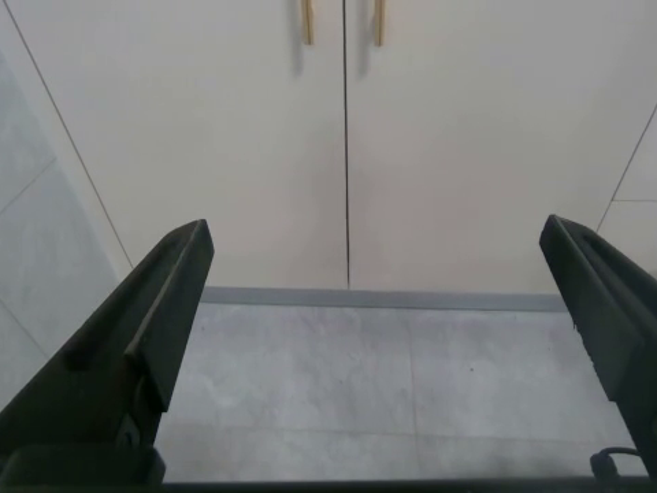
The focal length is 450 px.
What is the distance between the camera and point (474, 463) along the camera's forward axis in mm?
721

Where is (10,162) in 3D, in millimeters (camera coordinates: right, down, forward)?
(-430, -114, 609)

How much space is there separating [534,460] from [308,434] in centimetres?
38.5

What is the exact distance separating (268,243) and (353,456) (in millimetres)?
394

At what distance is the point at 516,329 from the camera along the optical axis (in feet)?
2.973

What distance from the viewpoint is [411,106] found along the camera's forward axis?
0.606 metres

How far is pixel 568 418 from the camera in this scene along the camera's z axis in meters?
0.767

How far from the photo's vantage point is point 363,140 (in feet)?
2.123

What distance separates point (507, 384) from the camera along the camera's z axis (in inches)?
32.30

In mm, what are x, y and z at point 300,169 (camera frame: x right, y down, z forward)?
(-43, -118, 686)

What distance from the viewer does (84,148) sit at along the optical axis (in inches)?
26.86

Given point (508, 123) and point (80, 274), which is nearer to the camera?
point (508, 123)

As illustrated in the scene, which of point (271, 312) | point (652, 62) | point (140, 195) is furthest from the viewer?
point (271, 312)

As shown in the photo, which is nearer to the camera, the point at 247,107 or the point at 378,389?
the point at 247,107

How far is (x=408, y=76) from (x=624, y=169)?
0.367 metres

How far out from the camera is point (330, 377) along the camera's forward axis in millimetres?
855

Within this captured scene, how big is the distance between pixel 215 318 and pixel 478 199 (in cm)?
60.1

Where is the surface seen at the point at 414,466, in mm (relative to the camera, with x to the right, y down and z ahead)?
(142, 366, 724)

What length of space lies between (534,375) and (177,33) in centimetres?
82.2

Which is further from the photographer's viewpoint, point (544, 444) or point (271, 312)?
point (271, 312)

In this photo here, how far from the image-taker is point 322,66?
22.76 inches

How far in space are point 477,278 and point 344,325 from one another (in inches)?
11.48

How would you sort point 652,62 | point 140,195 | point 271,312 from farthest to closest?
1. point 271,312
2. point 140,195
3. point 652,62
